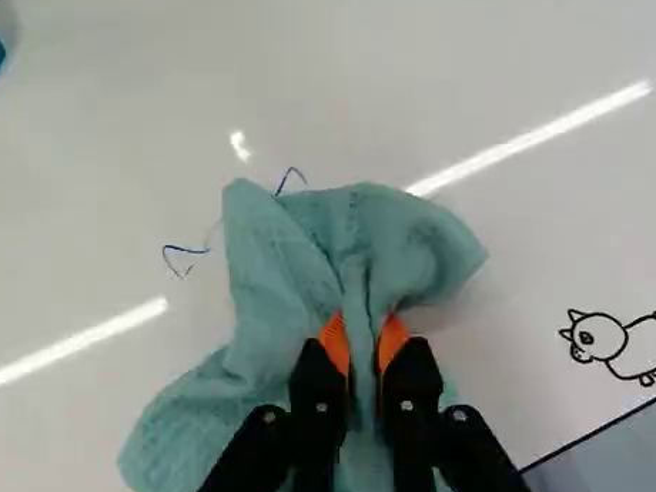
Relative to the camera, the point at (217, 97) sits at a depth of 11 in.
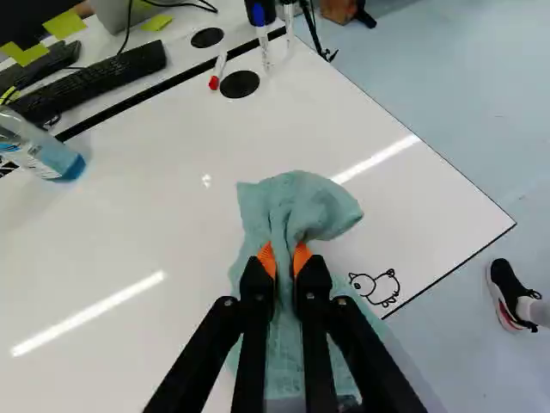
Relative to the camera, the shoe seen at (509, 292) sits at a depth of 33 in.
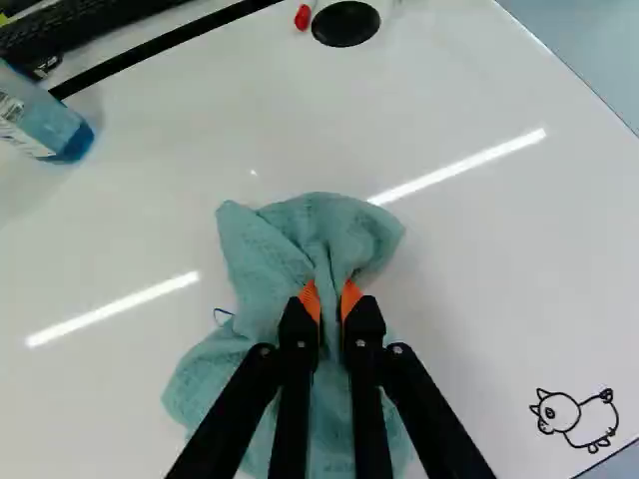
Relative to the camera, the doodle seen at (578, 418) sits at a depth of 7 in.
